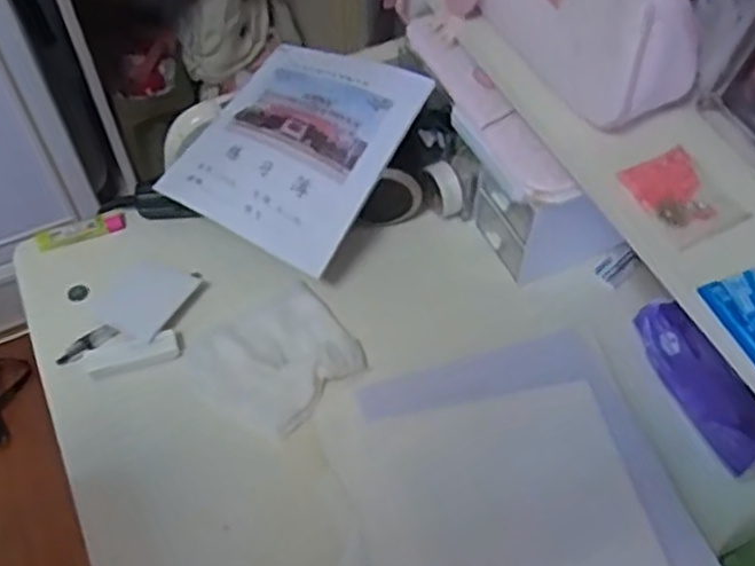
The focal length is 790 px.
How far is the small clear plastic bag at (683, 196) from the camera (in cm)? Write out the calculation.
Opposite edges: (616, 174), (750, 215)
Physical size ~ 9.7 cm
Size in pixels = sqrt((750 - 616)**2 + (215 - 174)**2) = 140 px
Depth = focal length * physical size / size in pixels = 790 * 9.7 / 140 = 54.7 cm
